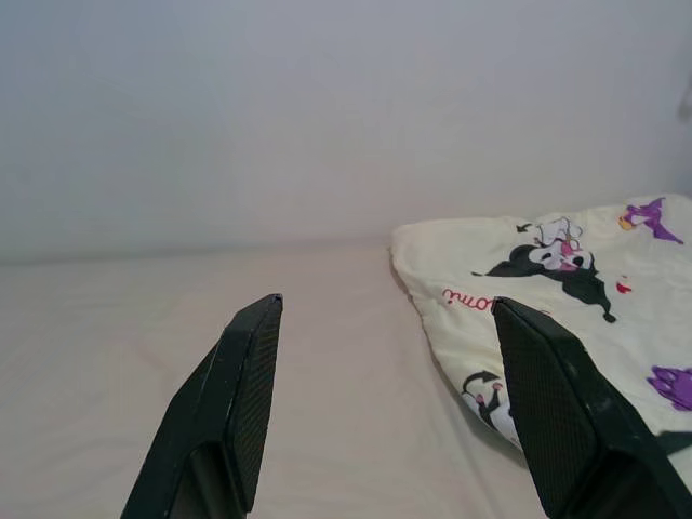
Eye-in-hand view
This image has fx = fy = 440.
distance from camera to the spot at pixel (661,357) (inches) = 23
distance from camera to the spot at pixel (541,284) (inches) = 28
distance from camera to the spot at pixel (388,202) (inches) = 36
